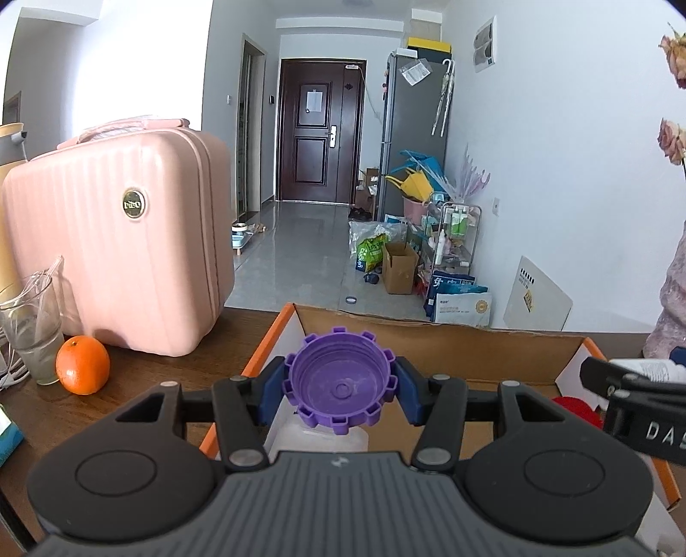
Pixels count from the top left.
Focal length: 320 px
Operator: Tell which is farther away: the surface at x=239, y=148 or the open cardboard box at x=437, y=343.
Robot: The surface at x=239, y=148
Operator: The purple toothed bottle cap vs the surface at x=357, y=158, which is nearer the lens?
Robot: The purple toothed bottle cap
Operator: Find the pink suitcase and give the pixel.
Robot: x=124, y=266
Operator: Could you check if the surface at x=355, y=260 is closer to the camera than 560 cm? Reply YES or NO.
Robot: YES
Operator: Guess how far the surface at x=365, y=372 is from the lens. In centimetres, please.
Robot: Approximately 15 cm
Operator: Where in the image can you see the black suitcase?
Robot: Not in the image
